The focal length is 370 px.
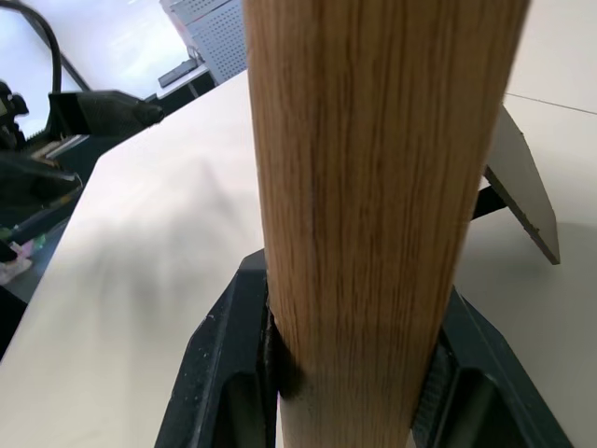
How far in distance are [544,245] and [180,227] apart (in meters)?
0.280

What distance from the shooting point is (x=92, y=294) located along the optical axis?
0.318 m

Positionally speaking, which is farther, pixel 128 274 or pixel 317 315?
pixel 128 274

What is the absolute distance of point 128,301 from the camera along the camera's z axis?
284mm

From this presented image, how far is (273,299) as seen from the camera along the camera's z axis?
0.062 meters

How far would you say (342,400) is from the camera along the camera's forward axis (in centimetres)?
6.7

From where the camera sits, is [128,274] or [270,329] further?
[128,274]

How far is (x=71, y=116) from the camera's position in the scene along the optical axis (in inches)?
8.82

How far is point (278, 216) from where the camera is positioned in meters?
0.055

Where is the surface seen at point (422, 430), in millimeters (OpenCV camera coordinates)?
(24, 38, 68)

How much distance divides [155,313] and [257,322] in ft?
0.725

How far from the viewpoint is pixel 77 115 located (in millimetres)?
224

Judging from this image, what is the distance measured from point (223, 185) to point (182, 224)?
5.5 cm

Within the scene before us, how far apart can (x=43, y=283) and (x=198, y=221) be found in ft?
0.655

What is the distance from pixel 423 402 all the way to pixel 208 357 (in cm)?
4.0

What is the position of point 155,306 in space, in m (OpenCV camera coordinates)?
(-0.099, 0.059, 0.262)

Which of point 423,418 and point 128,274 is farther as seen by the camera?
point 128,274

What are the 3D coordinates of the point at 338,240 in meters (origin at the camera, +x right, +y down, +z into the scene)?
(0.006, 0.002, 0.053)

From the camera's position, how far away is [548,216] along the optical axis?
143mm

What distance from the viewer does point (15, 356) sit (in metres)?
0.305

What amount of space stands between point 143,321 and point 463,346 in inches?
9.60
